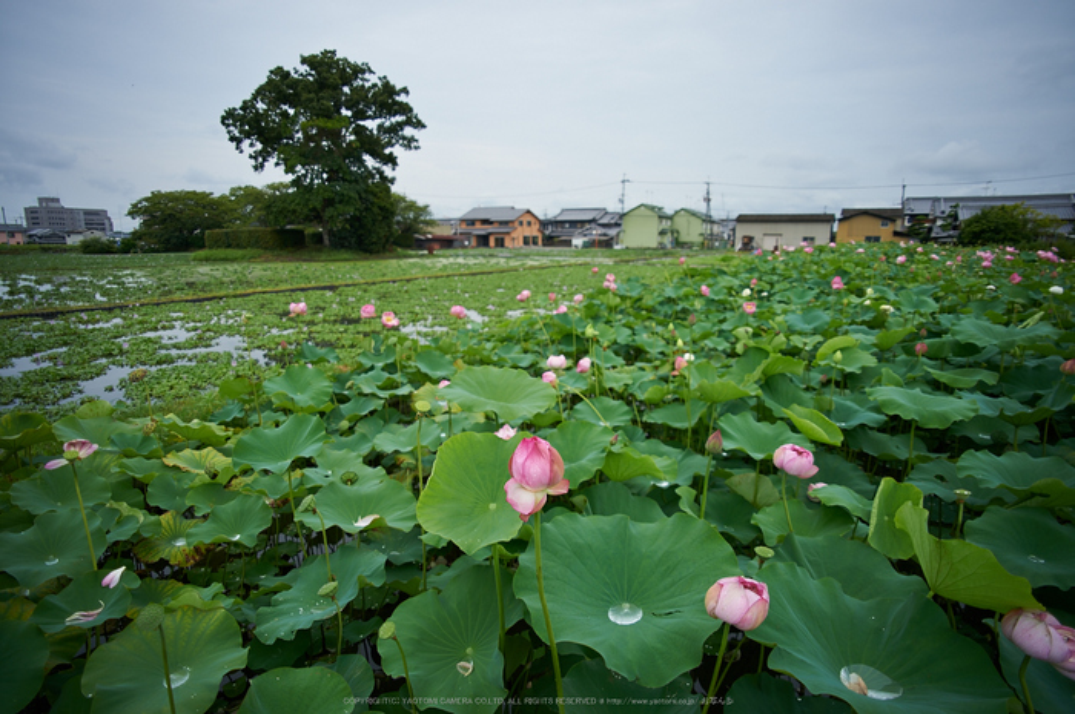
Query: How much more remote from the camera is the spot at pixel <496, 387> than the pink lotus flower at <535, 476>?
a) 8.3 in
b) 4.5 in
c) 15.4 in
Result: a)
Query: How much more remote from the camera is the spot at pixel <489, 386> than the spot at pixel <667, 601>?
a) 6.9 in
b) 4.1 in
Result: a)
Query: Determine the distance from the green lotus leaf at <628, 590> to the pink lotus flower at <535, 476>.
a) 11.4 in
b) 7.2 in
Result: a)
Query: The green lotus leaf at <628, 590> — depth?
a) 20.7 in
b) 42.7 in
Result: b)
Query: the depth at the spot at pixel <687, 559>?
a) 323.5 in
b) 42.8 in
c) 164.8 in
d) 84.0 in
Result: b)
